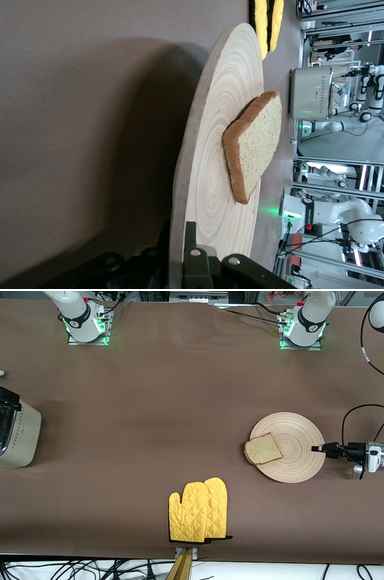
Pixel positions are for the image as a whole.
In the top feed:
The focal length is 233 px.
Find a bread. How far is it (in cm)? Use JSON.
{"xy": [254, 144], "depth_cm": 28.4}
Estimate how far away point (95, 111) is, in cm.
12.6
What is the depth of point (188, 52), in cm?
21.5
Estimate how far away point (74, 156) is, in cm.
11.7
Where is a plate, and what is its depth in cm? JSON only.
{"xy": [216, 151], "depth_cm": 24.1}
